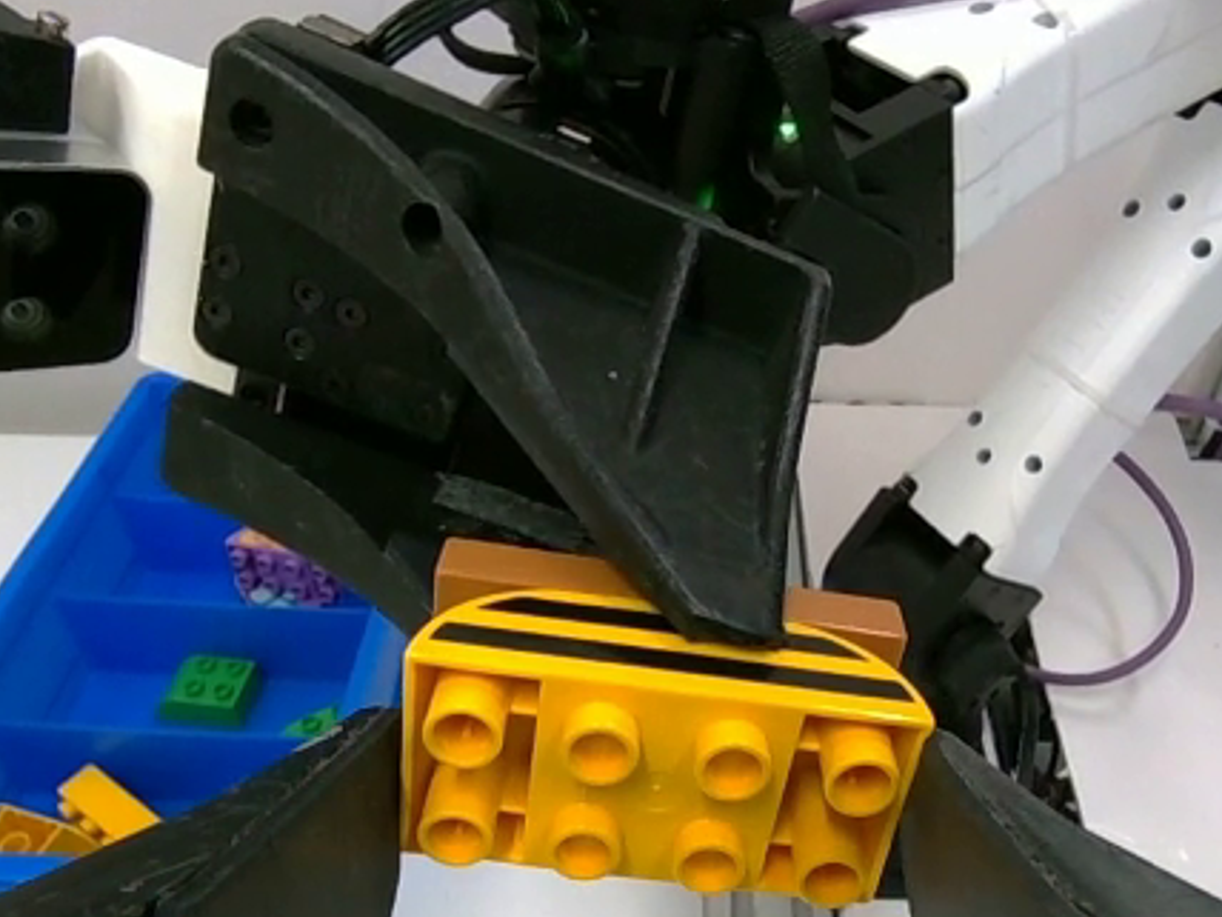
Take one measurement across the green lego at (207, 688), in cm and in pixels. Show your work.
True size: about 4.6 cm
Opposite edges: (169, 683), (254, 694)
Size in pixels = sqrt((254 - 169)^2 + (694 - 683)^2) = 86 px
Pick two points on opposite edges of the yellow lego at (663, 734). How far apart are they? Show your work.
True size: about 3.2 cm
Opposite edges: (648, 878), (675, 634)
Size in pixels = sqrt((675 - 648)^2 + (878 - 634)^2) = 245 px
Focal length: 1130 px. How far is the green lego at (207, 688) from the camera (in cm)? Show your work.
Distance from the camera = focal length * true size / size in pixels = 1130 * 4.6 / 86 = 60.4 cm
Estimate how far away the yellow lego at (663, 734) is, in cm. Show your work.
Distance from the camera = focal length * true size / size in pixels = 1130 * 3.2 / 245 = 14.8 cm
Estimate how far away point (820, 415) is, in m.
0.791
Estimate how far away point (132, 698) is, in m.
0.602
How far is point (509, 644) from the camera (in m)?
0.133
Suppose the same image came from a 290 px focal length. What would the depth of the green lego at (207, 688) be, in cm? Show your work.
Distance from the camera = focal length * true size / size in pixels = 290 * 4.6 / 86 = 15.5 cm
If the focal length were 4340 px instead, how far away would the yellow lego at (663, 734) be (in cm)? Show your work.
Distance from the camera = focal length * true size / size in pixels = 4340 * 3.2 / 245 = 56.7 cm
